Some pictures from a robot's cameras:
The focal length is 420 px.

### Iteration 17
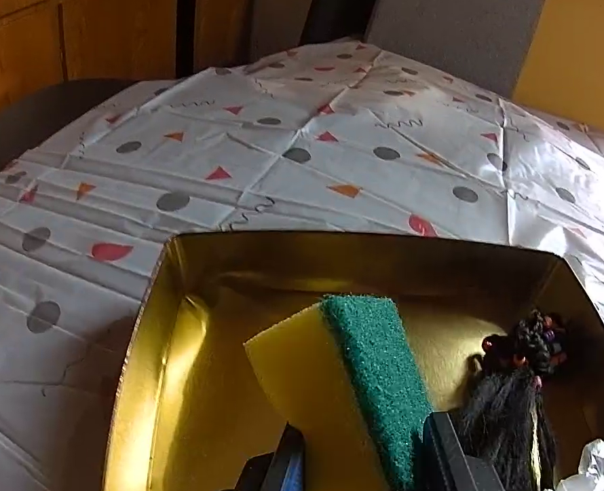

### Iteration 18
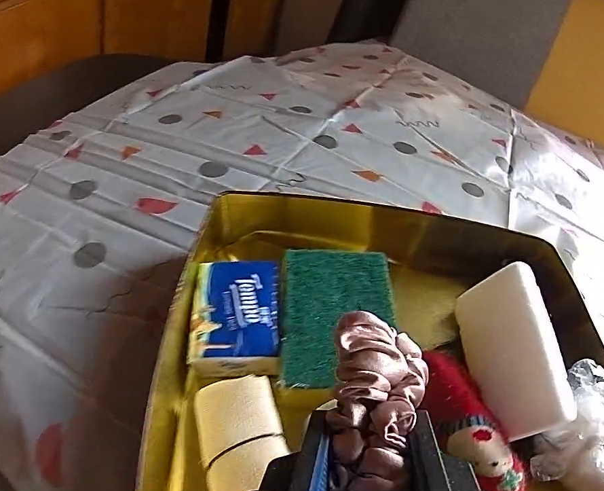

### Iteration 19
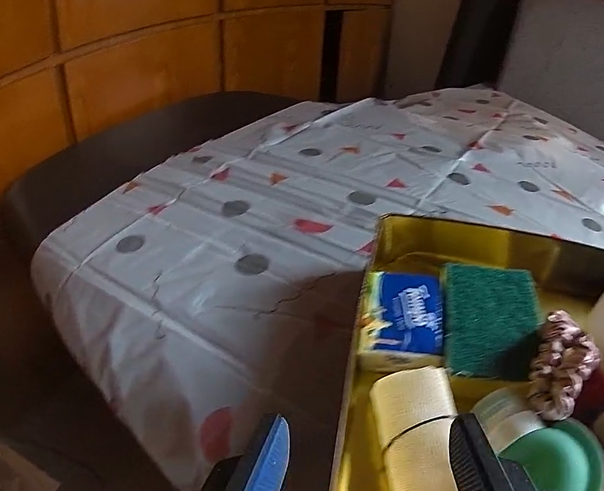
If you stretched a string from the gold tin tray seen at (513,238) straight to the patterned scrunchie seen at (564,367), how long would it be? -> 15.1 cm
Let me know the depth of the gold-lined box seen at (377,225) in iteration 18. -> 31.9 cm
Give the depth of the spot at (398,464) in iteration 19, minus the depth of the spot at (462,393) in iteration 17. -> -4.1 cm
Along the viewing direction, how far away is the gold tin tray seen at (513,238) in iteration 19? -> 31.7 cm
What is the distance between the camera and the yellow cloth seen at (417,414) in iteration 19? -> 20.4 cm
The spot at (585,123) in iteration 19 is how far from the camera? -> 83.7 cm
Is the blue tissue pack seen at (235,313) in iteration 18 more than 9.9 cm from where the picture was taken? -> yes
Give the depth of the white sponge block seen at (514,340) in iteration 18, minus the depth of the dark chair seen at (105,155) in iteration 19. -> -40.7 cm
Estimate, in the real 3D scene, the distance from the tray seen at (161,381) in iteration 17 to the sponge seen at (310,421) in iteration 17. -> 16.3 cm
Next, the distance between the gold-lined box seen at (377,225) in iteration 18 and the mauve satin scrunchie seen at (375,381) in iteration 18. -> 22.5 cm
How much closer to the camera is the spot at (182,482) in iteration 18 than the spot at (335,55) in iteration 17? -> 57.4 cm
